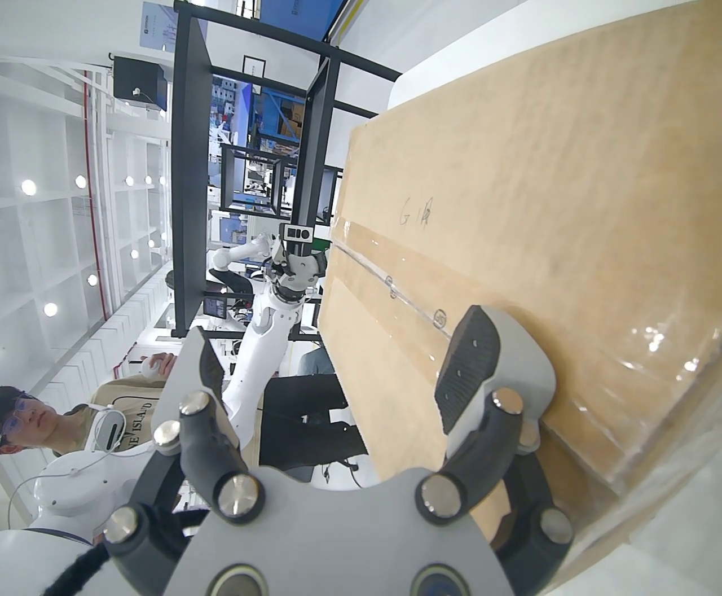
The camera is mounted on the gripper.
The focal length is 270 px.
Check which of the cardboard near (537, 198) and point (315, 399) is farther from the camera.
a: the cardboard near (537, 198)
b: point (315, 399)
b

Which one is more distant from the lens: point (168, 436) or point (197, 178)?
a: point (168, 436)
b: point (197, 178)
b

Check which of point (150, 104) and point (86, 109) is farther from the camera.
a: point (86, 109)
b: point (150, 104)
a

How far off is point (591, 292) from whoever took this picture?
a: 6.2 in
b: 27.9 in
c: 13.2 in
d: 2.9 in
d

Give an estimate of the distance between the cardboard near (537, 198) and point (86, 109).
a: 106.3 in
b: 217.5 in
b

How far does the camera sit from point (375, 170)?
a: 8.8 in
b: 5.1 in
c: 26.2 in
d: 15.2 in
a

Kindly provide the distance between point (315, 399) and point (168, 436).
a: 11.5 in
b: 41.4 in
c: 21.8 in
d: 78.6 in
b

